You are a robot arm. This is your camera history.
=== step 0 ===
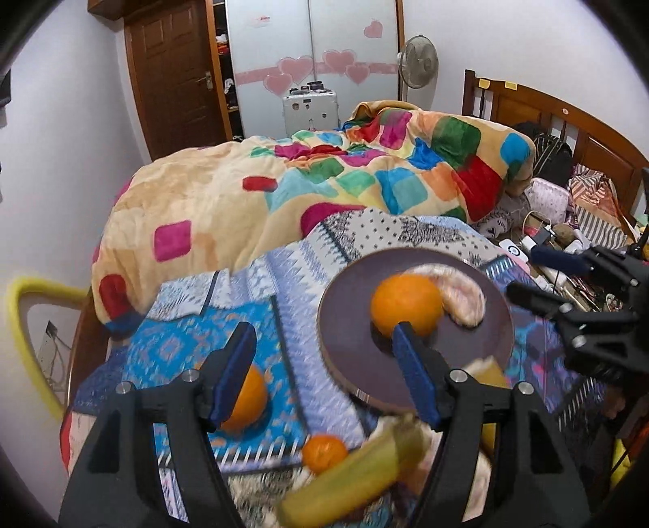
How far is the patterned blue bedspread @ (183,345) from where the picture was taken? ~0.227 m
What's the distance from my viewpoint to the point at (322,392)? ~0.191 m
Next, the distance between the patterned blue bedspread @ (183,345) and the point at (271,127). ~1.889 m
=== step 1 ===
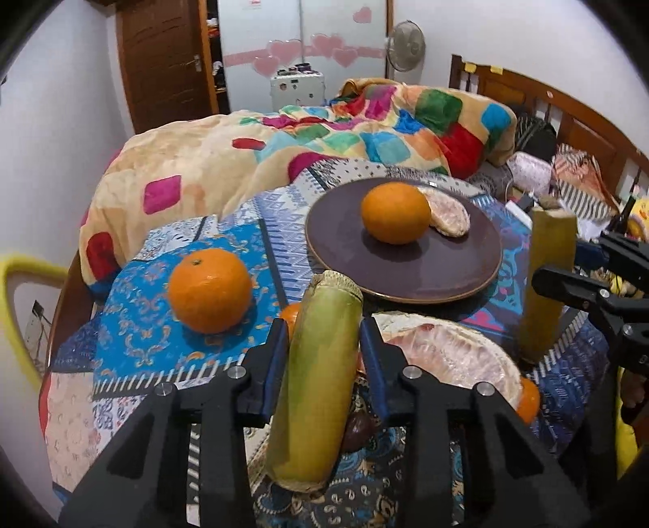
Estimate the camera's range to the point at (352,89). ~0.904 m
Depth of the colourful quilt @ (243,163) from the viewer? ~0.459 m
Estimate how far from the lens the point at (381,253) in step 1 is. ~0.218 m
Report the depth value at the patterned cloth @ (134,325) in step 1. ~0.177 m
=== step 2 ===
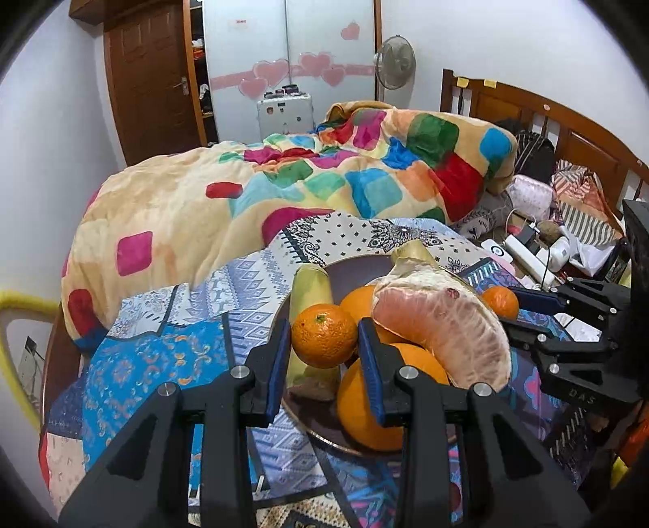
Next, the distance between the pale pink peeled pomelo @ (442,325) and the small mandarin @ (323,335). ~0.077 m
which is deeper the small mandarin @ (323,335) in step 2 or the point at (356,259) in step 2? the point at (356,259) in step 2
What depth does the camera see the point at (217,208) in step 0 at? ~0.463 m
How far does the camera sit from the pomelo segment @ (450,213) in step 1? ~0.231 m
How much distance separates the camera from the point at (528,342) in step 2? ~0.117 m
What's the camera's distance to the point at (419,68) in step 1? ~1.386 m
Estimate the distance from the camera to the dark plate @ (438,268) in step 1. ~0.202 m
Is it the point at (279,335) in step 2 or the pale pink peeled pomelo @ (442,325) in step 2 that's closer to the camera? the point at (279,335) in step 2
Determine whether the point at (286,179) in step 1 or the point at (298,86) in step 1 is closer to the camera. the point at (286,179) in step 1
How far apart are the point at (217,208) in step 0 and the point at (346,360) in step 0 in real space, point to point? ~0.404 m
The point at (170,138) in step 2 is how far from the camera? ~1.844 m
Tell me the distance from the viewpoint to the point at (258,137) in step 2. ~1.715 m
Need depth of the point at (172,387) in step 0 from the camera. ~0.062 m
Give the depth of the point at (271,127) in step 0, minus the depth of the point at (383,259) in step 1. 1.499 m
